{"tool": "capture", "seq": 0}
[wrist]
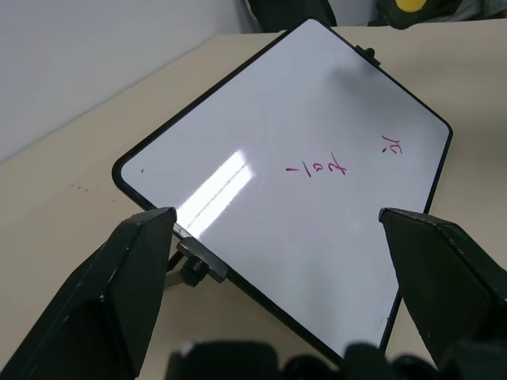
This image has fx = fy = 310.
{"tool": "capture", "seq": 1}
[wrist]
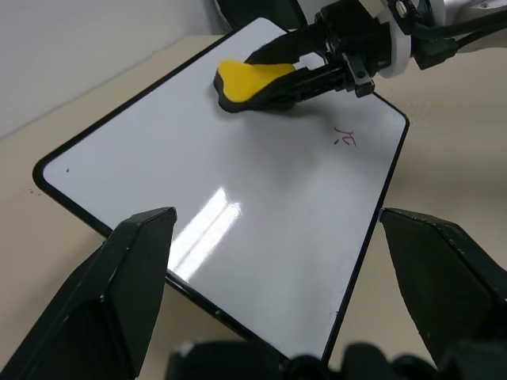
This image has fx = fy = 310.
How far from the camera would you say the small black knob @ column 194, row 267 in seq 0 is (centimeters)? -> About 17.1cm
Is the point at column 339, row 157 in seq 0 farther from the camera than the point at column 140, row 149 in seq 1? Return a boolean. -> True
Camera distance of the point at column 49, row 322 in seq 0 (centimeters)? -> About 5.5cm
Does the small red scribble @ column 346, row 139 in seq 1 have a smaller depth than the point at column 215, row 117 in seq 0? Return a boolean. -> False
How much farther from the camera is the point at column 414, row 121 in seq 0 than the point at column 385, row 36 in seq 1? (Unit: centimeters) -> 10.8cm
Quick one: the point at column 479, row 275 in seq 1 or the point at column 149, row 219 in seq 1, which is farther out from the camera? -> The point at column 149, row 219 in seq 1
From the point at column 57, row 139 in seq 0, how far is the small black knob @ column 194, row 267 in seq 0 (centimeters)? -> About 52.0cm
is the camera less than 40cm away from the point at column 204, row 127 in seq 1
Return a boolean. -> True
